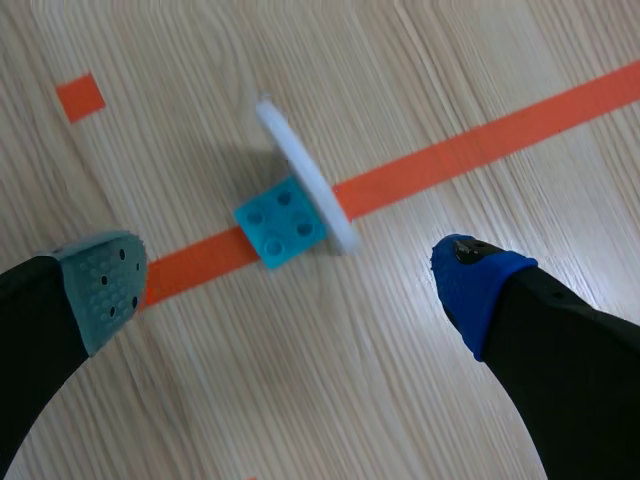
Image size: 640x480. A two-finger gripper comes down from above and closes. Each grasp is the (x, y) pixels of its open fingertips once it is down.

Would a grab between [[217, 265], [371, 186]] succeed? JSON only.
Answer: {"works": true}

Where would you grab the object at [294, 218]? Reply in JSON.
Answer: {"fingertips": [[226, 245], [350, 184]]}

